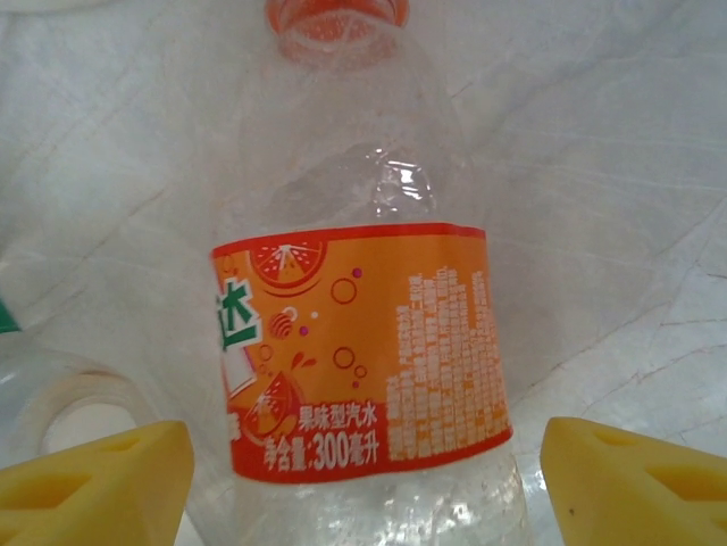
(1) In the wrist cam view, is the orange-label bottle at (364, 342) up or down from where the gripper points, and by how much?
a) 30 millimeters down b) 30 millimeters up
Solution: b
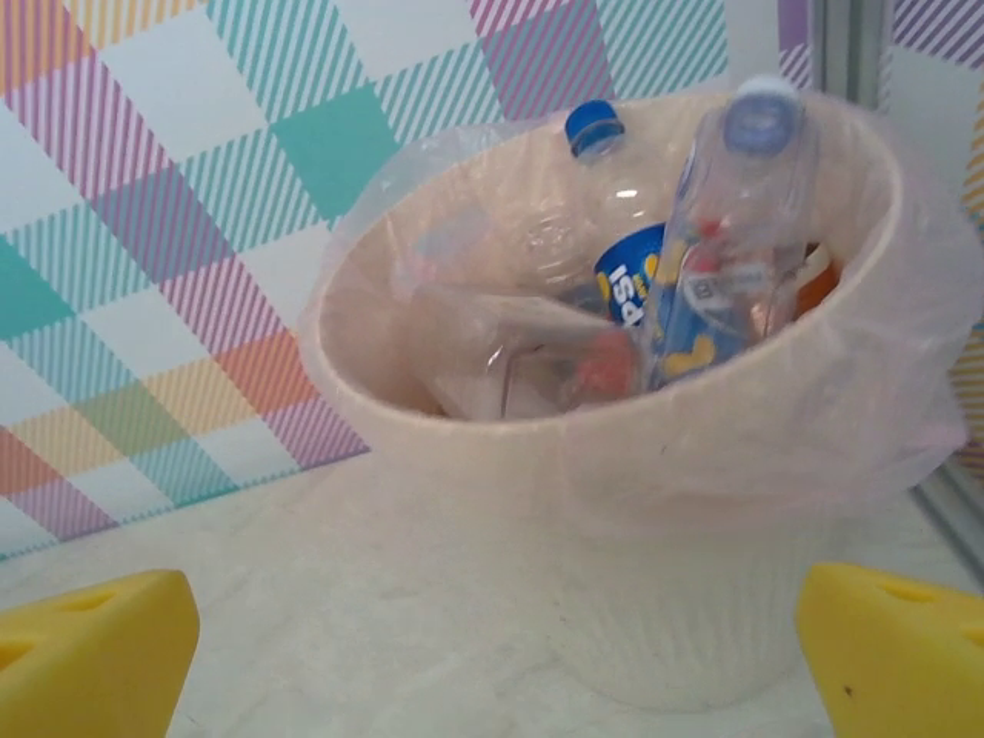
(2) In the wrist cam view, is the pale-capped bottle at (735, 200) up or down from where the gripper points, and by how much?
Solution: 19 millimeters up.
